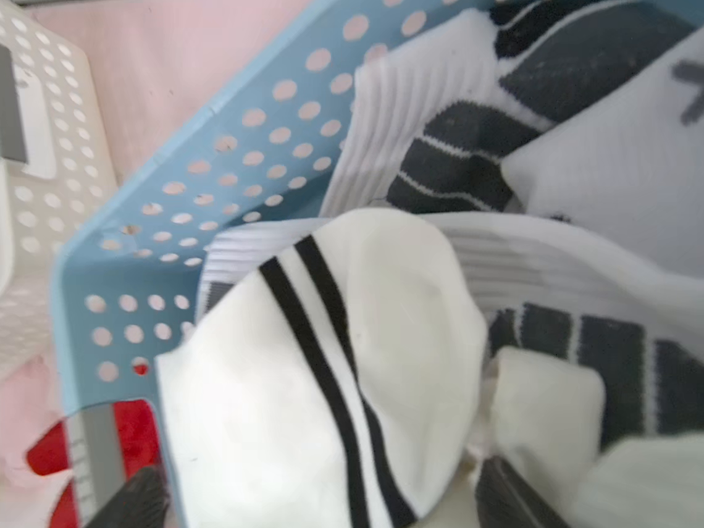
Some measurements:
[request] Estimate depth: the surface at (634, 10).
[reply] I'd estimate 11.7 cm.
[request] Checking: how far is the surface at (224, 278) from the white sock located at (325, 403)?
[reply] I get 8.6 cm.
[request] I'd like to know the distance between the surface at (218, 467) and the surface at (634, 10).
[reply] Looks like 17.2 cm.
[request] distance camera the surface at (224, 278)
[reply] 17.8 cm from the camera.
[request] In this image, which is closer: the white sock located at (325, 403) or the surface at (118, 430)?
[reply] The white sock located at (325, 403), I think.
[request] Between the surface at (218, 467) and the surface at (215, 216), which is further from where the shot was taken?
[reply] I think the surface at (215, 216).
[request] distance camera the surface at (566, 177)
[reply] 11.3 cm or so.
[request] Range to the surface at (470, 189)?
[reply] Close to 13.9 cm.
